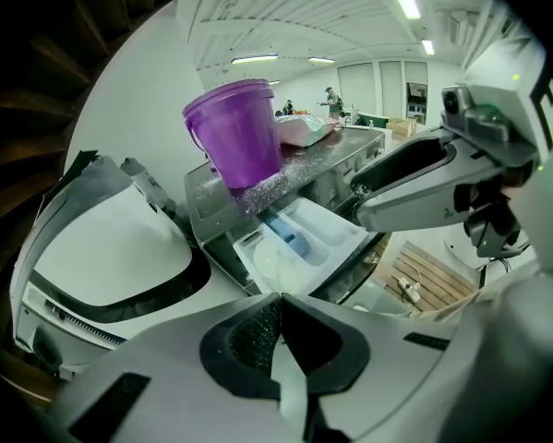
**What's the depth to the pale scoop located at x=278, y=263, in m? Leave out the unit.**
0.202

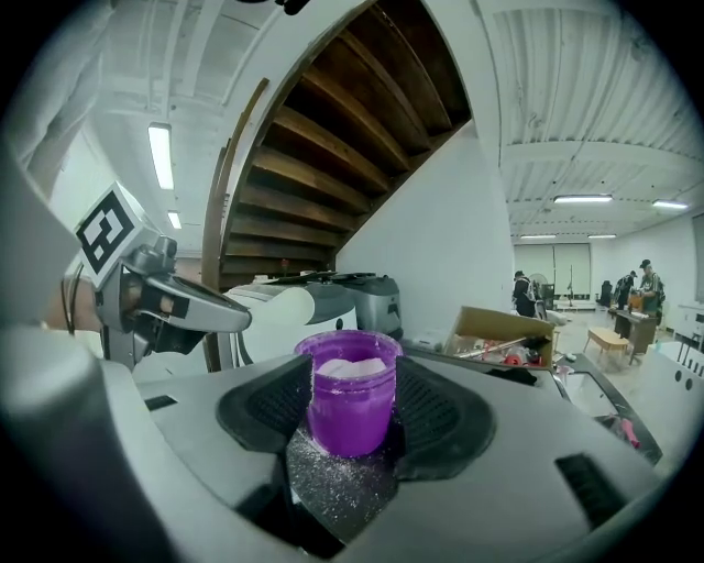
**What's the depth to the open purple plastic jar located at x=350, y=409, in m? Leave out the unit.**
0.170

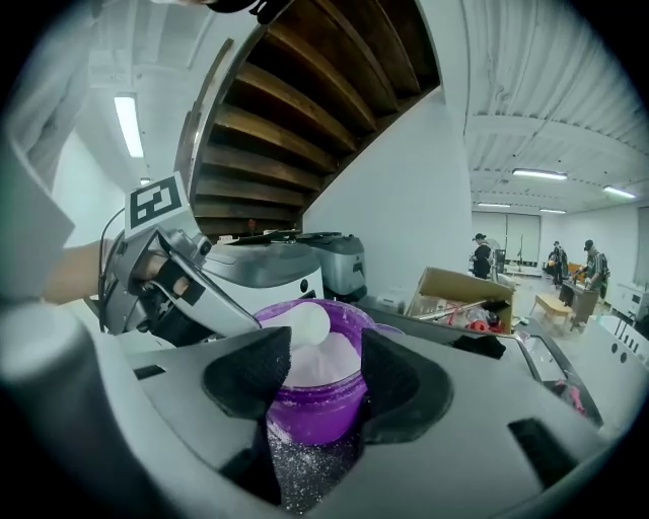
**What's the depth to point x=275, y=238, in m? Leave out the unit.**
0.595

